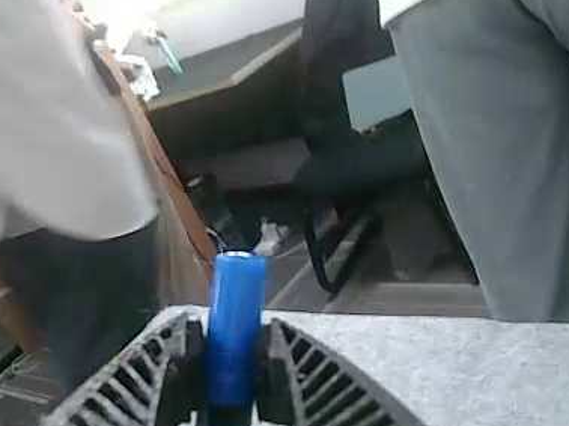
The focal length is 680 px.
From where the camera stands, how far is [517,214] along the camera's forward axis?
693 mm

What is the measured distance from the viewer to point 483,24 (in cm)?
59.6

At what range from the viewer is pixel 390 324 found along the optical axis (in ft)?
1.92

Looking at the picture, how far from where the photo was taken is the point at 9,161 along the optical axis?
0.94 metres

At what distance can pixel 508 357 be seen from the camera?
0.49 metres

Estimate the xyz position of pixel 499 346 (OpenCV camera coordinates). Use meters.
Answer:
(0.160, 0.100, 0.507)

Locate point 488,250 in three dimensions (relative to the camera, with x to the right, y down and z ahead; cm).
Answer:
(21.9, 4.1, 73.5)

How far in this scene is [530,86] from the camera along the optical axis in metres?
0.63

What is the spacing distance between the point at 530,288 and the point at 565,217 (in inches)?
3.48

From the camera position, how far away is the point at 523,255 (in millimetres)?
714

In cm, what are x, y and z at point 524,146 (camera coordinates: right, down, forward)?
(22.8, -6.3, 65.5)

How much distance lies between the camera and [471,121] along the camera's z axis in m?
0.66

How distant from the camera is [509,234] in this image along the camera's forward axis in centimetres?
70.7
